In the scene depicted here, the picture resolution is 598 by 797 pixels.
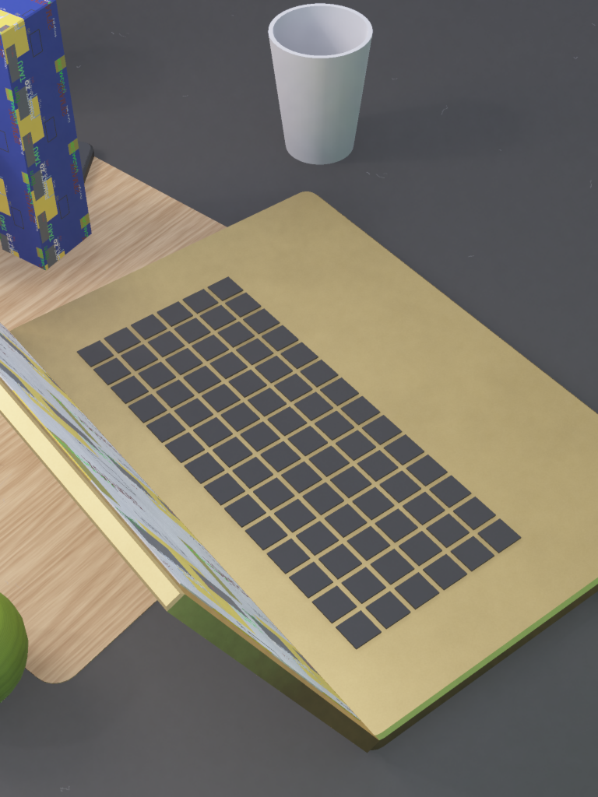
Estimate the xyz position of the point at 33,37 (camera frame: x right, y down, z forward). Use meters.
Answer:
(-0.152, -0.207, 0.747)

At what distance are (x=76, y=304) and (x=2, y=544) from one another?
17.9cm

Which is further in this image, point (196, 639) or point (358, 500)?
point (358, 500)

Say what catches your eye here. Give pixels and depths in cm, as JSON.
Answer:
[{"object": "laptop", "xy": [317, 462], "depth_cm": 71.6}]

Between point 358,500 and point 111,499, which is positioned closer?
point 111,499

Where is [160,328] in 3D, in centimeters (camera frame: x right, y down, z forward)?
(-8.4, -4.2, 79.1)

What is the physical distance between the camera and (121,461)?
0.67 meters

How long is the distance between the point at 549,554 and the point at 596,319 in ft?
0.66

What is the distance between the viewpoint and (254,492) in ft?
2.30

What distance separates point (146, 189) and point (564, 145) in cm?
30.3

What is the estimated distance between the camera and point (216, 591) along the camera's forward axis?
0.52 m

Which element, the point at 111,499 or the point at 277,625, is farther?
the point at 277,625

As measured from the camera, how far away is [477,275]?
2.771 feet

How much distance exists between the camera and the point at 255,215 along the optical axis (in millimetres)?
869

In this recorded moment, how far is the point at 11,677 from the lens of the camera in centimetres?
60.1

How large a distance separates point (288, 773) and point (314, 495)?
0.512 feet

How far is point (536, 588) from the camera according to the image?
0.66m

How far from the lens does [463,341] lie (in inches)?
30.85
